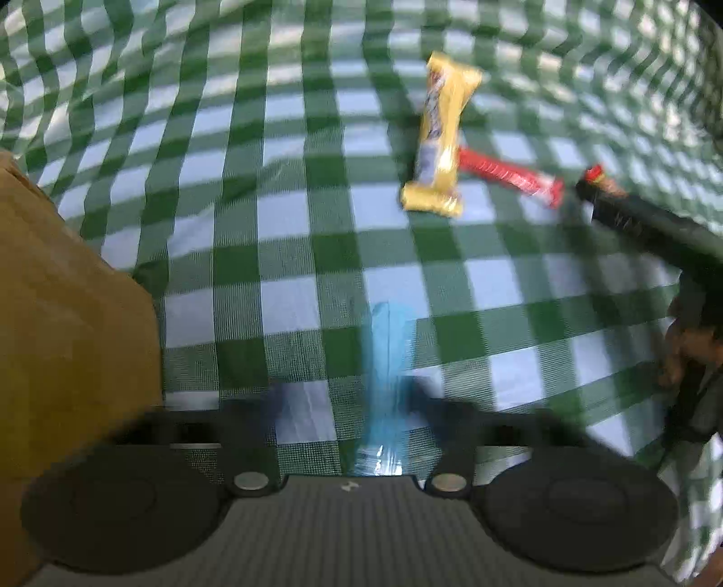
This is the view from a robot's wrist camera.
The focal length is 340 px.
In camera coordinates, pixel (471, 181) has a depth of 21.0 cm.
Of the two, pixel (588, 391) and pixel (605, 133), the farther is pixel (605, 133).
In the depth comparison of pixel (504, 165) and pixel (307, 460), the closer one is pixel (307, 460).
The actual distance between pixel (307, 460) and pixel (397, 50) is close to 35.0 cm.
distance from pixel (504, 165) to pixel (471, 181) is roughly 3.5 cm
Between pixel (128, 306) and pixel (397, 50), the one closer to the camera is pixel (128, 306).
